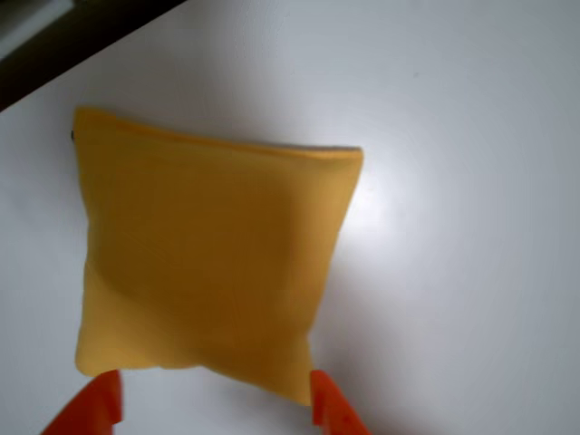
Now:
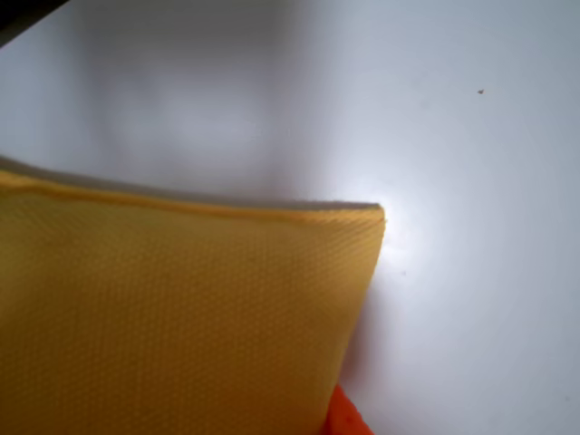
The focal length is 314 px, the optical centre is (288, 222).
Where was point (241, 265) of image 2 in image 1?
[272, 204]
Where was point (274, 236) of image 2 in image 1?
[292, 186]
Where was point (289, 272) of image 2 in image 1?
[302, 208]
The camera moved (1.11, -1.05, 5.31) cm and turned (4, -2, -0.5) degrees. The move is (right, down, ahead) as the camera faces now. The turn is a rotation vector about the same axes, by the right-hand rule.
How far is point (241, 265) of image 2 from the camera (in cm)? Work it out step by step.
Same point in image 1: (272, 204)
Lens distortion: small
With the camera's turn undone = (272, 204) rotated by (-4, 2, 0.5) degrees = (283, 226)
Parallax in x = 283 - 241 = 42 px
Pixels from centre = 283 - 288 = -5 px
Depth = (focal length * move right - pixels from centre * move ahead) / parallax = (314 * 1.11 - (-5) * 5.31) / 42 = (348.54 - (-26.55)) / 42 = 375.09 / 42 = 8.9 cm
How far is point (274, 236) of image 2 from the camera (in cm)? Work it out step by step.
Same point in image 1: (292, 186)
Lens distortion: small
With the camera's turn undone = (292, 186) rotated by (-4, 2, 0.5) degrees = (303, 208)
Parallax in x = 303 - 274 = 29 px
Pixels from centre = 303 - 288 = 15 px
Depth = (focal length * move right - pixels from centre * move ahead) / parallax = (314 * 1.11 - 15 * 5.31) / 29 = (348.54 - 79.65) / 29 = 268.89 / 29 = 9.3 cm
